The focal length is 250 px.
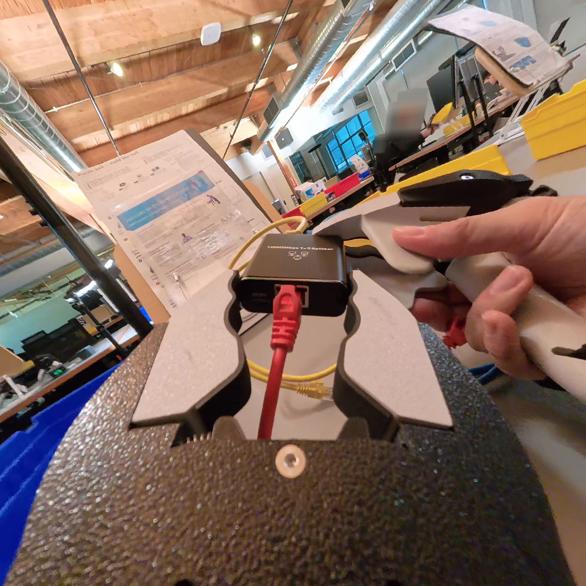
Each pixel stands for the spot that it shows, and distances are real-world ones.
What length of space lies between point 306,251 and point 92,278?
2.848 ft

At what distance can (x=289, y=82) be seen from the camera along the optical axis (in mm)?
4439

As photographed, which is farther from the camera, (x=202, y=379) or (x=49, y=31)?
(x=49, y=31)

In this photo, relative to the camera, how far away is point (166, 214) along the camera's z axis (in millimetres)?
532

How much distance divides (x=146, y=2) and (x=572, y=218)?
419.0 centimetres

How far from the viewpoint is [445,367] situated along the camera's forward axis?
0.073 metres

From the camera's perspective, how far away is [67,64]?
7.826ft

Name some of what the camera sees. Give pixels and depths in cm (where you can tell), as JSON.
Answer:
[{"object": "instruction board", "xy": [177, 222], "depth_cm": 52.8}, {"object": "red cord", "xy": [279, 355]}, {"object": "black switch", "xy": [298, 257], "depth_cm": 13.3}, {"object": "loose red plug", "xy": [455, 333], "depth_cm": 15.4}]

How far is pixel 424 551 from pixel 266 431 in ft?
0.217

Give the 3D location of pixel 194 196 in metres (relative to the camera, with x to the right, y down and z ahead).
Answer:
(-0.221, -0.217, 0.553)

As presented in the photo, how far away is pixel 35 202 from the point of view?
0.683m

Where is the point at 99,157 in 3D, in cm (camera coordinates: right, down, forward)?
(-342.3, -240.7, 435.2)

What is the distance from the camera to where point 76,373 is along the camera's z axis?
54.17 inches

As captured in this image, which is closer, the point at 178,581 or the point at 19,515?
the point at 178,581

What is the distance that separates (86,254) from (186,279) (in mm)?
483

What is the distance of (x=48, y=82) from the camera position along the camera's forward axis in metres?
2.863

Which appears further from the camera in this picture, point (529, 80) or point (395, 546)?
point (529, 80)

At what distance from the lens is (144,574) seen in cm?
3.7
